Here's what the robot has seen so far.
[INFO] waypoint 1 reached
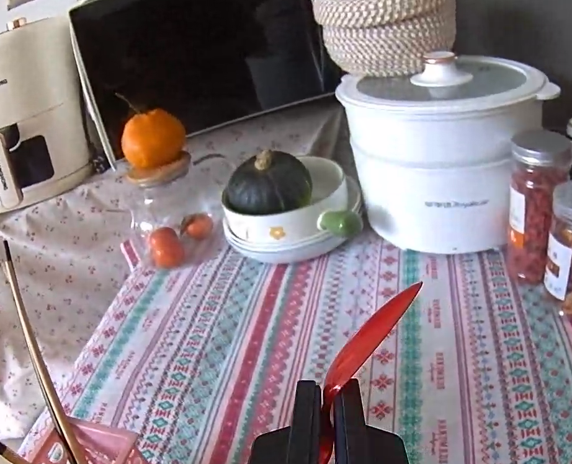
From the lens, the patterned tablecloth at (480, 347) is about 372mm away.
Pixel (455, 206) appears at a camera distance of 442mm.
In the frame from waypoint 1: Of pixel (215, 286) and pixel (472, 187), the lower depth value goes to pixel (472, 187).
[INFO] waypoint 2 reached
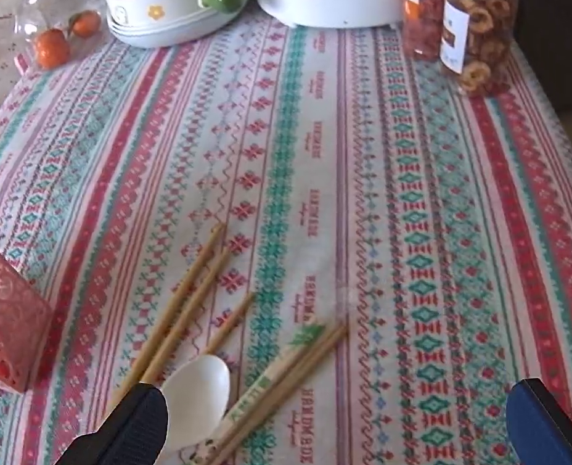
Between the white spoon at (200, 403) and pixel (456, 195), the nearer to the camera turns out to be the white spoon at (200, 403).
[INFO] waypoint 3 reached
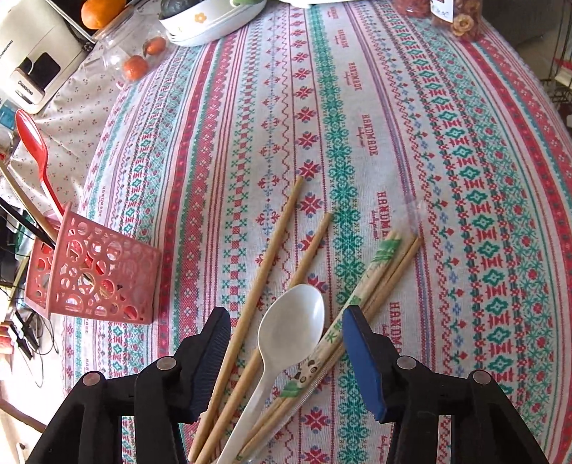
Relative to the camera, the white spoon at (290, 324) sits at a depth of 152mm.
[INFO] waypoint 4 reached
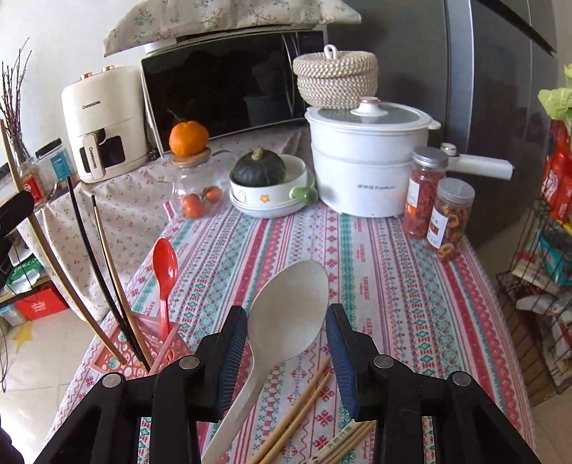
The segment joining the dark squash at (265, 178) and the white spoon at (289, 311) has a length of 365mm.
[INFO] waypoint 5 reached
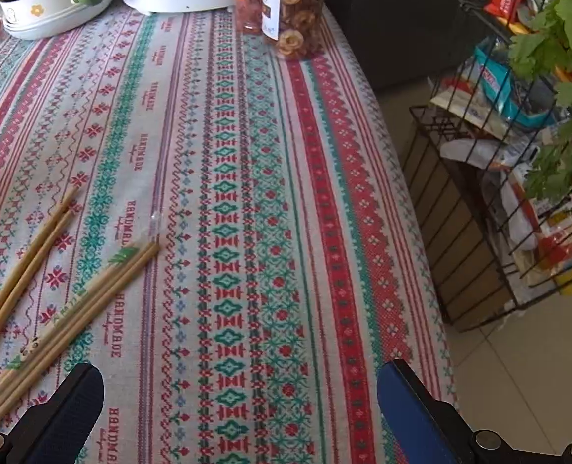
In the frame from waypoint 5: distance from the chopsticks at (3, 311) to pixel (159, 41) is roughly 328mm
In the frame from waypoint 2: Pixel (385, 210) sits 303mm from the camera.
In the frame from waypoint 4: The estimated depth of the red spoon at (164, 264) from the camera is 213mm.
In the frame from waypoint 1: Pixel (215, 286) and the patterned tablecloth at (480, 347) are 309mm apart.
